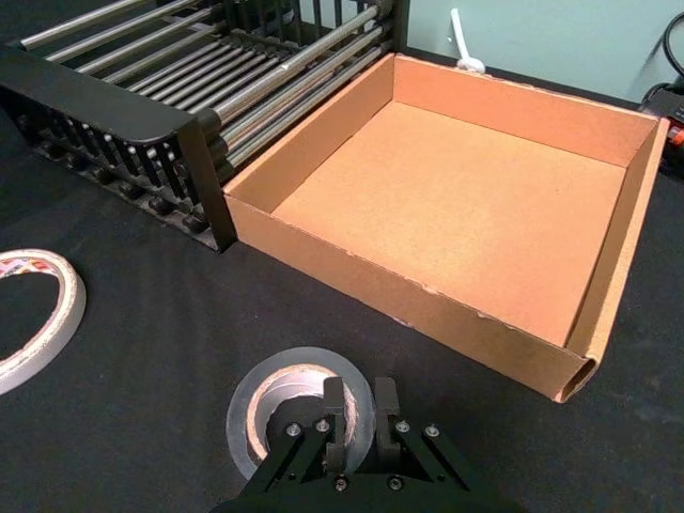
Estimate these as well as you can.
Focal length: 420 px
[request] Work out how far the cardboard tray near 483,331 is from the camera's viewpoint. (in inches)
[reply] 7.4
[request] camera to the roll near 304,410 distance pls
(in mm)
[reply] 190
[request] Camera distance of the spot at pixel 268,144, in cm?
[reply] 26.8
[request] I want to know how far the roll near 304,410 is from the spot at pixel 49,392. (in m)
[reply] 0.127
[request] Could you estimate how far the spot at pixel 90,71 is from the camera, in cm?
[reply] 33.8
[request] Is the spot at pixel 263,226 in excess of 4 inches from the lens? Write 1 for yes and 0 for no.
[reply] 1
